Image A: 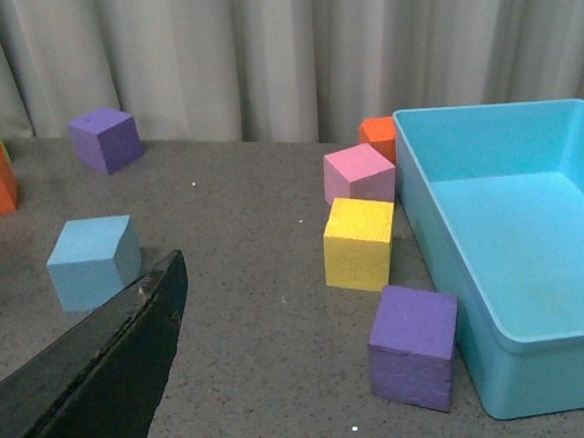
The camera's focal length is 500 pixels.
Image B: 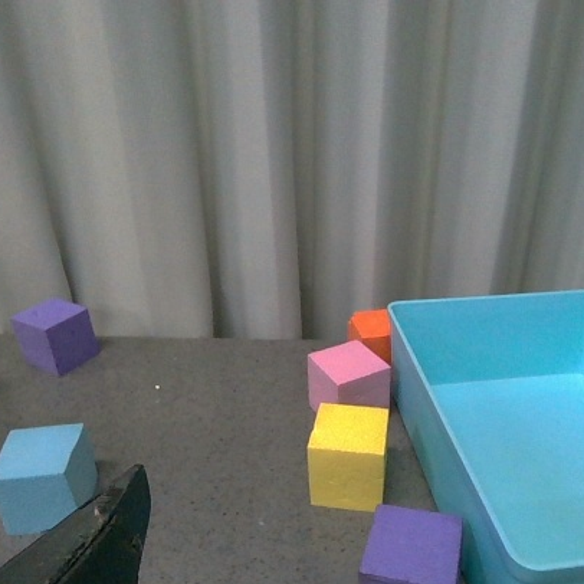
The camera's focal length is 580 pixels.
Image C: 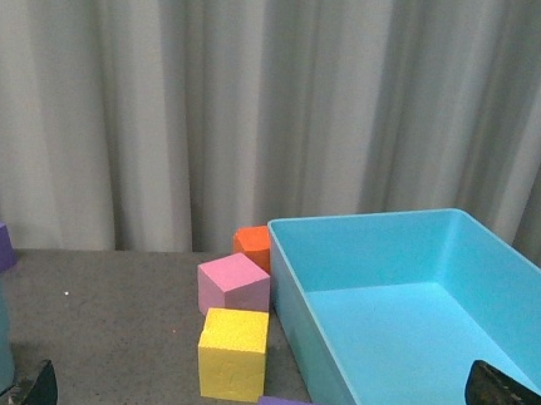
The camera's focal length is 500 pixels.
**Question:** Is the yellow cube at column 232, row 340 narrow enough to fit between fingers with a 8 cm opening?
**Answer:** Yes.

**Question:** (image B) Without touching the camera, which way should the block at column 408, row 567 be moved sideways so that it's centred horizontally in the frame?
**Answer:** Left.

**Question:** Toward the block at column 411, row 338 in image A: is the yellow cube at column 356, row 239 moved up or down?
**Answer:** Down.

